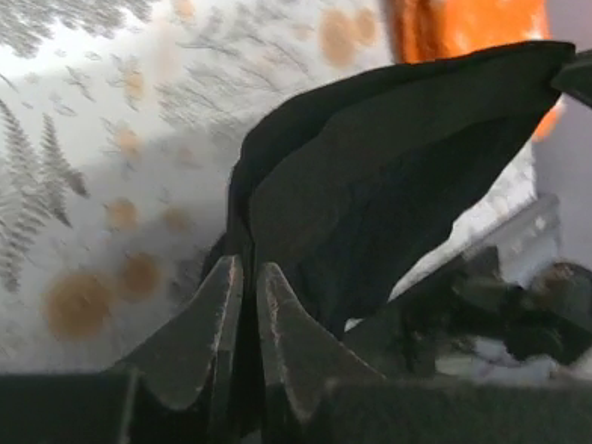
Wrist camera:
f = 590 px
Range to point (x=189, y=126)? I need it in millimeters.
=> Roughly 373 mm.
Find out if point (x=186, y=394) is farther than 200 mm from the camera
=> Nope
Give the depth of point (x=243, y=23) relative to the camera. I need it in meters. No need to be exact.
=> Looks like 0.40 m.
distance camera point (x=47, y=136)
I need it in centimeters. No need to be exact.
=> 30 cm, roughly.
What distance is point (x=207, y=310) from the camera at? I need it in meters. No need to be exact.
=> 0.11 m or so.
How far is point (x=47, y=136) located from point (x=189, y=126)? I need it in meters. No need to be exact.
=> About 0.10 m apart.
